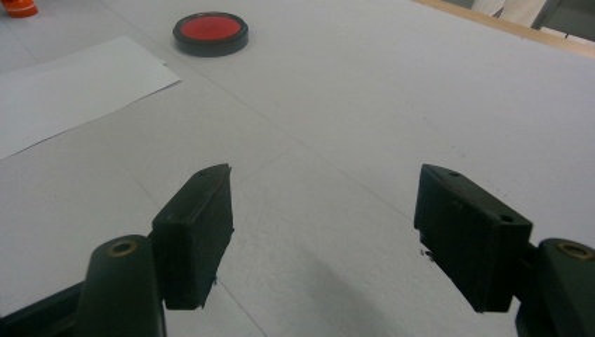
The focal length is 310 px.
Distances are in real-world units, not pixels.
direct distance the spot at pixel 184,181–the spot at pixel 435,90:
20.6 centimetres
distance from the spot at pixel 277,209 to the spot at pixel 501,287:
11.2 centimetres
depth diff the spot at pixel 277,209 - the spot at pixel 501,287:
9.6 centimetres
depth reading for the spot at pixel 343,289:
13.7 centimetres
